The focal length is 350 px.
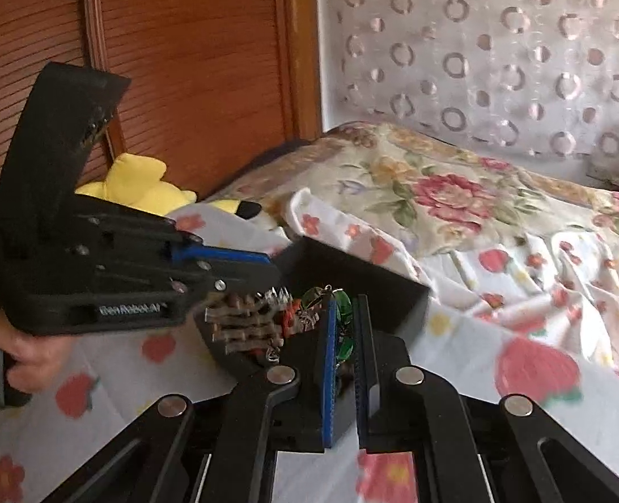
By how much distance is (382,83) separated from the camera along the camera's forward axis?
192.7cm

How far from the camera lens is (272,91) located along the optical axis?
1.19m

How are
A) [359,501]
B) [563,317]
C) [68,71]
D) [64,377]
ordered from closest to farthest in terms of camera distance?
[68,71]
[359,501]
[64,377]
[563,317]

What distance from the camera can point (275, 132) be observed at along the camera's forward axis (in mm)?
1287

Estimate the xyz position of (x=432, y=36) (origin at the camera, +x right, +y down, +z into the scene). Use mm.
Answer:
(658, -1183, 1572)

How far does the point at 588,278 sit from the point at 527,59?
4.397ft

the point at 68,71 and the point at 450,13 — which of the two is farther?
the point at 450,13

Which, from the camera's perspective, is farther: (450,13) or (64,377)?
(450,13)

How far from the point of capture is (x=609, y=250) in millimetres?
676

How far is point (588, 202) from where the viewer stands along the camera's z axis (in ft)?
2.81

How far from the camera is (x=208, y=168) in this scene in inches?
42.69

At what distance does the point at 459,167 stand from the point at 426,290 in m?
1.02

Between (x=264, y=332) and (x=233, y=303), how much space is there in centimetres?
3.3

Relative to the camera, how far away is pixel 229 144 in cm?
112.4

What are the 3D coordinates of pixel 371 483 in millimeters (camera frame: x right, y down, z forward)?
(35, 152, 189)

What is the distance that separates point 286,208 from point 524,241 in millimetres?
603

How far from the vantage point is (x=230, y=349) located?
0.737ft

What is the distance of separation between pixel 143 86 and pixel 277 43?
55.7 cm

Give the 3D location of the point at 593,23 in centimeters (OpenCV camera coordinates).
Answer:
(135.1, -107.8, 98.0)

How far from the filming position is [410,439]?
69 mm

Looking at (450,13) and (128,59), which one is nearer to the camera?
(128,59)

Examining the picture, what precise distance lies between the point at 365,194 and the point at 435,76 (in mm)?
1208

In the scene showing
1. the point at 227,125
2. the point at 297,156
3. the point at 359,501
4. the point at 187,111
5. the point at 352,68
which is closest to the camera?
the point at 359,501
